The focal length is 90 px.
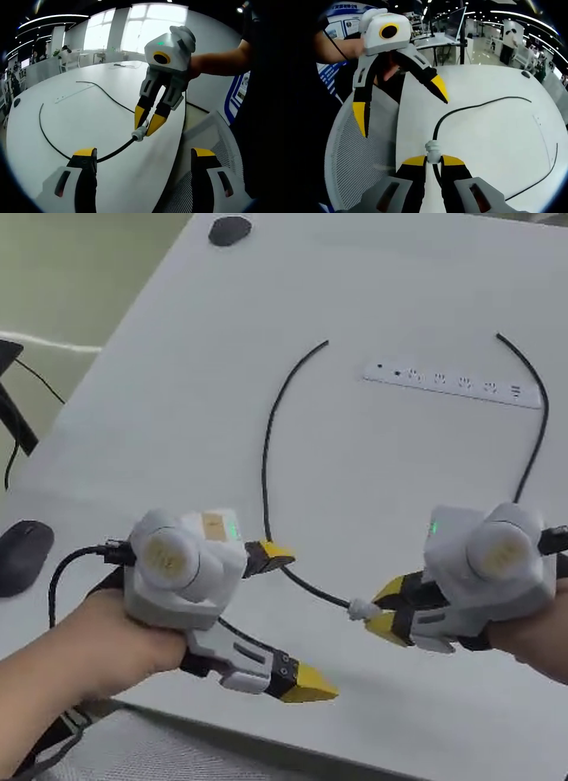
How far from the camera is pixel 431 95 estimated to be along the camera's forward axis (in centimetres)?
36.4

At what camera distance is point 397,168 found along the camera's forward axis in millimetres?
206

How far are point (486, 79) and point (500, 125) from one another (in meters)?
0.265

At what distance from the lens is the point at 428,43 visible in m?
0.468

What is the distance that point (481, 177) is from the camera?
0.162m

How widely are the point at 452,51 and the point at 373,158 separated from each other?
2314 mm

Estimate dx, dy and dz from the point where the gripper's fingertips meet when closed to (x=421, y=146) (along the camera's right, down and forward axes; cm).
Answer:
(-2.6, 3.6, 11.6)

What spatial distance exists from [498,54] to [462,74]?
3.920m

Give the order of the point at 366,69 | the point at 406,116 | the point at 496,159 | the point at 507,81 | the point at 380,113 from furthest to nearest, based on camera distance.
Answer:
the point at 507,81 → the point at 406,116 → the point at 380,113 → the point at 496,159 → the point at 366,69

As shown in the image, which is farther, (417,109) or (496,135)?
(417,109)

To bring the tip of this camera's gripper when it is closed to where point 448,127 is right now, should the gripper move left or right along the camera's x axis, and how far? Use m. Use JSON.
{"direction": "right", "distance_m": 0.050}

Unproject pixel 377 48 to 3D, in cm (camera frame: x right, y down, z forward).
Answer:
(-7.8, -9.3, 10.2)

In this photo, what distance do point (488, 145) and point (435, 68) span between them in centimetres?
48.1

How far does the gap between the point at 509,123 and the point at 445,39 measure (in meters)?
0.596

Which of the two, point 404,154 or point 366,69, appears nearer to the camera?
point 366,69

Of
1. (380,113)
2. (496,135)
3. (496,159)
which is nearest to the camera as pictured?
(496,159)

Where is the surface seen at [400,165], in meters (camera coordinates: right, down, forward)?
(-0.080, 0.147, 0.210)

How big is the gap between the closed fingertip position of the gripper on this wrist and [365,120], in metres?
0.105

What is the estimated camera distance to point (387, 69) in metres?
0.161

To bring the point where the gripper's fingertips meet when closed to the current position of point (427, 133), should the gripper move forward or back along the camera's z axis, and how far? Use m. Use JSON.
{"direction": "forward", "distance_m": 0.140}

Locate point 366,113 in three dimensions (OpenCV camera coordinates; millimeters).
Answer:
(-87, 5, 108)

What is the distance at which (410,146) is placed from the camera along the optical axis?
9.63 inches

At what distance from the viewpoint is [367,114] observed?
109mm

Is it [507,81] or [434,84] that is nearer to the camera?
[434,84]

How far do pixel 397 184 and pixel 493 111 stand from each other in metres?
0.345

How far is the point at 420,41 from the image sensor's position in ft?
1.917

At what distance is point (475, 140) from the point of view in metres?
0.232
